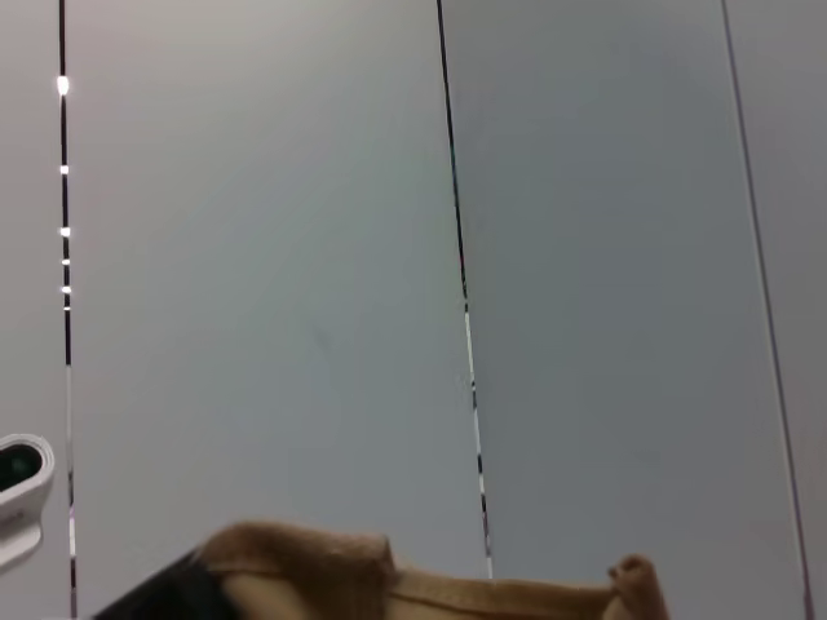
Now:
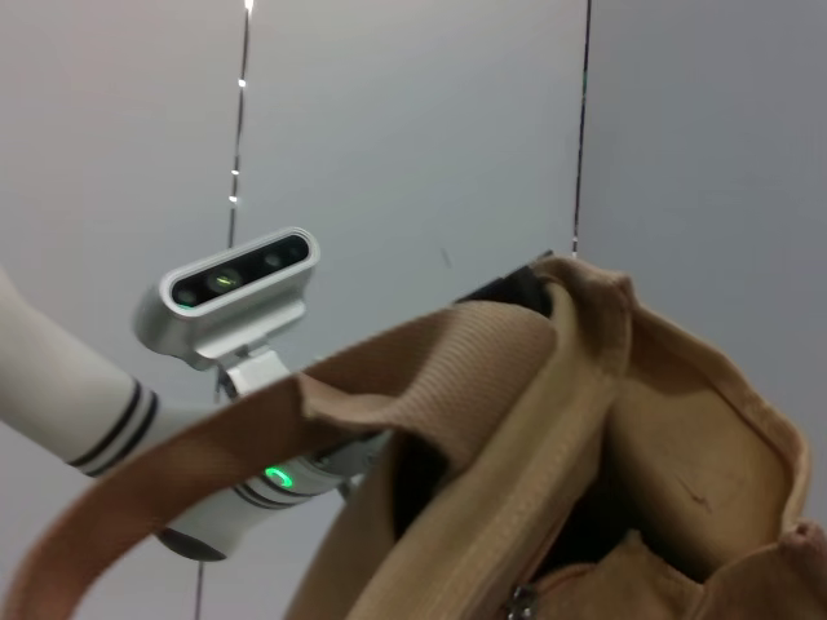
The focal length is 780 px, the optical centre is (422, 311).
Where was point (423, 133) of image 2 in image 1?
[282, 212]
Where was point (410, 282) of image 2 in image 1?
[288, 376]
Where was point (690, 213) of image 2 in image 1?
[572, 265]
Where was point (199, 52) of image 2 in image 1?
[10, 156]
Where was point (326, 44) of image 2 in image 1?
[159, 130]
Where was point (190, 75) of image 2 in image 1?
[2, 182]
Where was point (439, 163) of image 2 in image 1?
[305, 242]
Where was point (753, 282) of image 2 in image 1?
[646, 332]
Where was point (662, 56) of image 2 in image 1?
[520, 103]
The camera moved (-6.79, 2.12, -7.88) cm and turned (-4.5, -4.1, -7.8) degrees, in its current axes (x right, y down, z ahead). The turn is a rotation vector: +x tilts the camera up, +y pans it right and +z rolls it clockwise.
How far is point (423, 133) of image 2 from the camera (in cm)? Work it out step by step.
Match in image 1: (282, 212)
Lens distortion: small
With the camera's turn undone = (282, 212) rotated by (4.5, 4.1, 7.8) degrees = (356, 136)
Shift in x = 356 - 423 = -67 px
Pixels from centre = 356 - 422 = -66 px
Depth = (focal length · move right - pixels from centre · move ahead) / shift = (780 · (-6.79) - (-66) · (-7.88)) / (-67) = (-5296.2 - 520.08) / (-67) = -5816.28 / (-67) = 86.8 cm
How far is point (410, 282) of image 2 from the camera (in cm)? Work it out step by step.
Match in image 1: (288, 376)
Lens distortion: small
With the camera's turn undone = (288, 376) rotated by (4.5, 4.1, 7.8) degrees = (342, 300)
Shift in x = 342 - 410 = -68 px
Pixels from centre = 342 - 422 = -80 px
Depth = (focal length · move right - pixels from centre · move ahead) / shift = (780 · (-6.79) - (-80) · (-7.88)) / (-68) = (-5296.2 - 630.4) / (-68) = -5926.6 / (-68) = 87.2 cm
